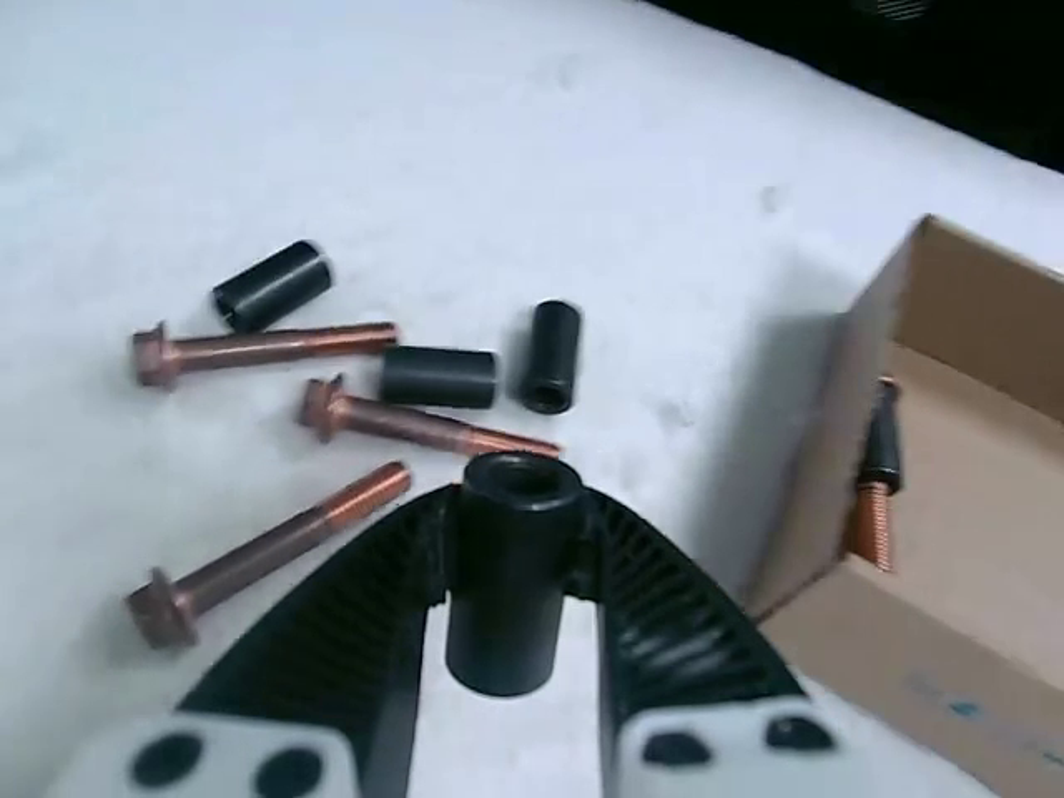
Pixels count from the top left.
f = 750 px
Input: I'm about to grab the upright black sleeve. How wide is it? I need it in m. Reply in plain English.
Output: Around 0.019 metres, I'd say.
Input: What would a ruler say the upright black sleeve is, lengthwise? I need it in m. Reply in plain English.
Output: My estimate is 0.044 metres.
